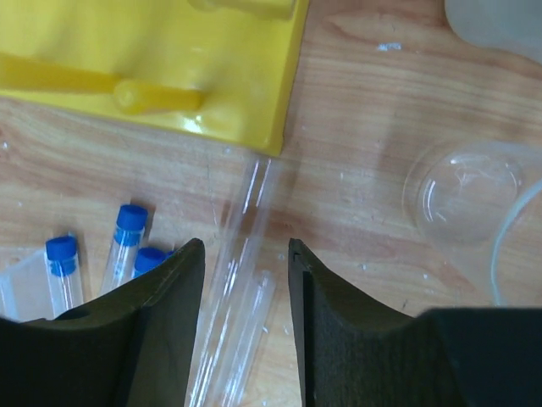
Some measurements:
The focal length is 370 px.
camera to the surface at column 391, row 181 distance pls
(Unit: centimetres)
16.5
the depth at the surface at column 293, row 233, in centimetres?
17.2
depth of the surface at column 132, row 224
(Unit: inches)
6.4
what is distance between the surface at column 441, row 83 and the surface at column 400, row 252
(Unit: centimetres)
7.6
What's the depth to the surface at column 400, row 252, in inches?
6.8
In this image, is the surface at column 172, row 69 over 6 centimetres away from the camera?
yes
